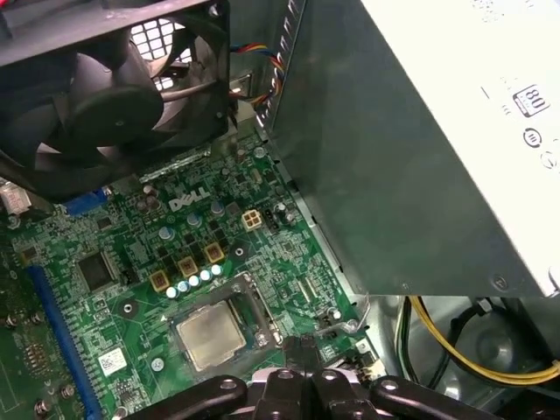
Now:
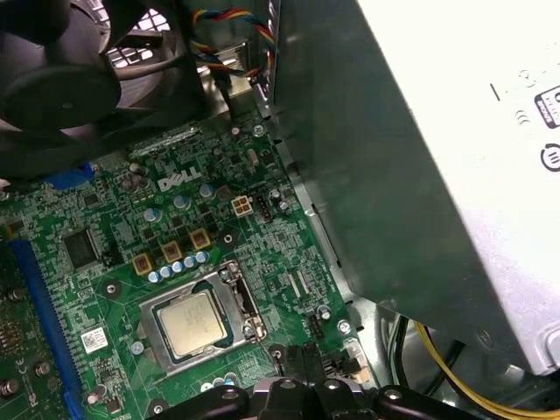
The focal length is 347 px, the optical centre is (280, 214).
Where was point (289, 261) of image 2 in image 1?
[297, 268]
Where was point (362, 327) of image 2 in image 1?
[368, 326]
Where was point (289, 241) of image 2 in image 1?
[295, 250]
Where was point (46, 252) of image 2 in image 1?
[60, 277]
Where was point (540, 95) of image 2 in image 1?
[516, 95]
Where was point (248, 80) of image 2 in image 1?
[253, 106]
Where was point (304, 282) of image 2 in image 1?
[312, 287]
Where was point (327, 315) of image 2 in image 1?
[337, 315]
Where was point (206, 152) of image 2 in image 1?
[212, 173]
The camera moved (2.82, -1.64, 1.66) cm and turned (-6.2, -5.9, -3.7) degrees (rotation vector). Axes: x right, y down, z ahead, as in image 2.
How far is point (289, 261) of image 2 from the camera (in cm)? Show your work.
In image 1: (297, 268)
Lens distortion: small
With the camera's turn undone = (297, 268) rotated by (6.2, 5.9, 3.7) degrees = (330, 233)
Parallax in x = 330 - 289 = 41 px
Pixels from centre = 330 - 280 = 50 px
Depth = (focal length * move right - pixels from centre * move ahead) / parallax = (347 * 2.82 - 50 * 1.66) / 41 = (978.54 - 83) / 41 = 895.54 / 41 = 21.8 cm
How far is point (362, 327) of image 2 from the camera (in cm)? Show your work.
In image 1: (368, 326)
Lens distortion: small
With the camera's turn undone = (368, 326) rotated by (6.2, 5.9, 3.7) degrees = (398, 295)
Parallax in x = 398 - 362 = 36 px
Pixels from centre = 398 - 280 = 118 px
Depth = (focal length * move right - pixels from centre * move ahead) / parallax = (347 * 2.82 - 118 * 1.66) / 36 = (978.54 - 195.88) / 36 = 782.66 / 36 = 21.7 cm
